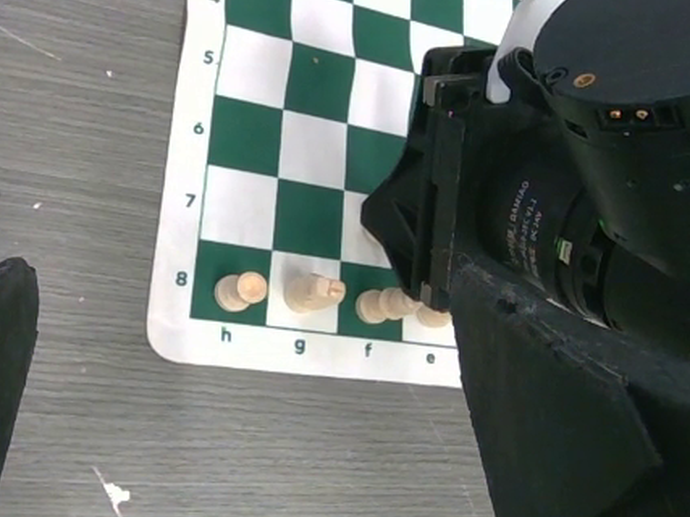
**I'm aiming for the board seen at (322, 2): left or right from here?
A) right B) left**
A

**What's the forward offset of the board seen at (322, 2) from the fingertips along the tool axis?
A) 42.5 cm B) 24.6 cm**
B

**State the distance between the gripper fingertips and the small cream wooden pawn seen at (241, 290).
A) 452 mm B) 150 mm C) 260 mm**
B

